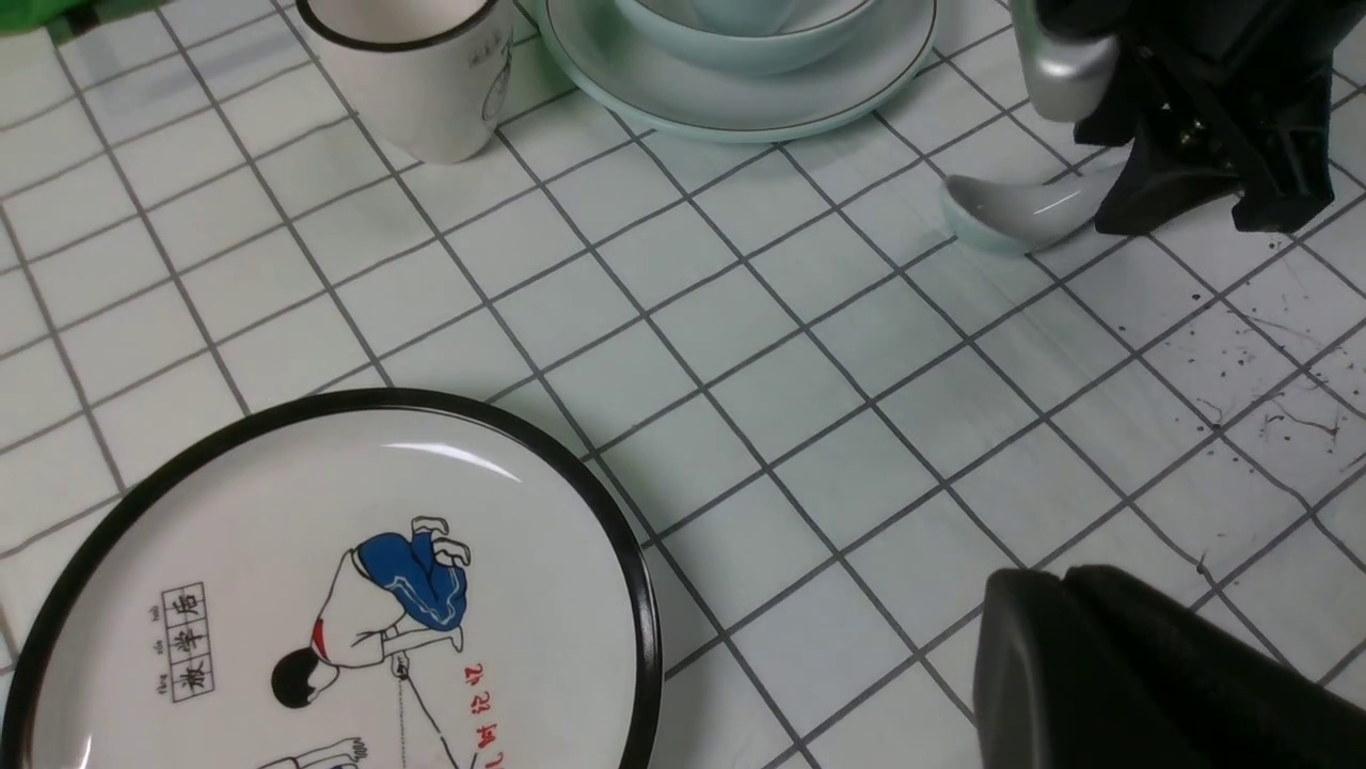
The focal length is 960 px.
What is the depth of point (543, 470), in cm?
32.0
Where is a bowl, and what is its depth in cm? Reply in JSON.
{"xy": [794, 51], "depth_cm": 39.5}
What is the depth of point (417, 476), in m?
0.329
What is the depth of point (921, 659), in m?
0.310
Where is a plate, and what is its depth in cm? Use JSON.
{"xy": [353, 599], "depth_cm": 31.1}
